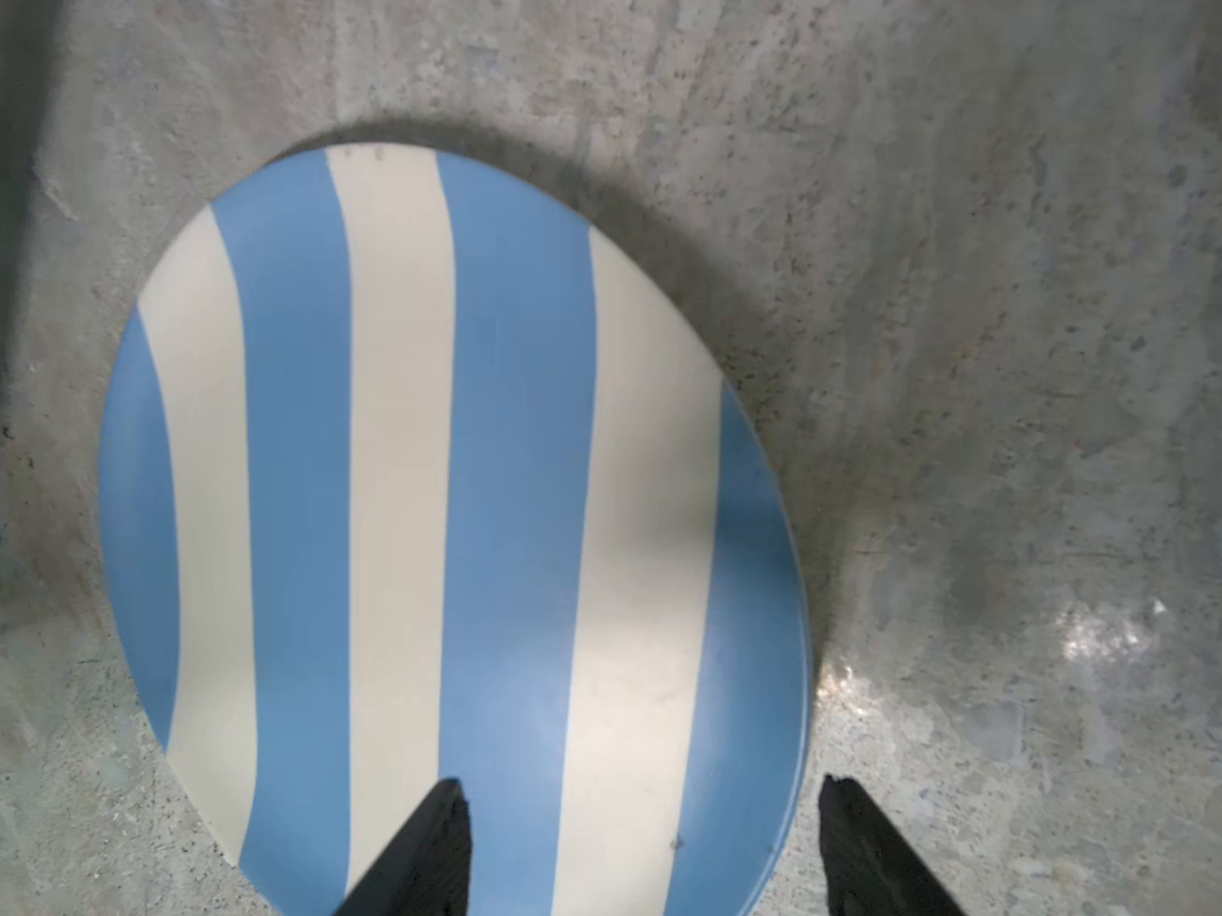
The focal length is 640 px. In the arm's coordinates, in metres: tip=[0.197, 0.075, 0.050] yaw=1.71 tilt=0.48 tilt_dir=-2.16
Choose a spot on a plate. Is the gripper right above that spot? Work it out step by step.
Plate: at (455, 579)
Spot straight below the gripper: (704, 683)
Gap right in the image ≈ -0.061 m
Gap up in the image ≈ 0.013 m
Image right, in the arm's axes = (cos(yaw), sin(yaw)) = (cos(1.71), sin(1.71)) = (-0.139, 0.990)
Image up, in the arm's axes = (-sin(yaw), cos(yaw)) = (-0.990, -0.139)
Move = gap right × image right + gap up × image up = -0.061 × (-0.139, 0.990) + 0.013 × (-0.990, -0.139) = (-0.004, -0.062) m
New position = tip + move = (0.197, 0.075) + (-0.004, -0.062) = (0.193, 0.013) m
Distance to move = √((-0.004)² + (-0.062)²) = 0.062 m
Lined up (within 0.02 m)? 0.062 ≥ 0.02, so no
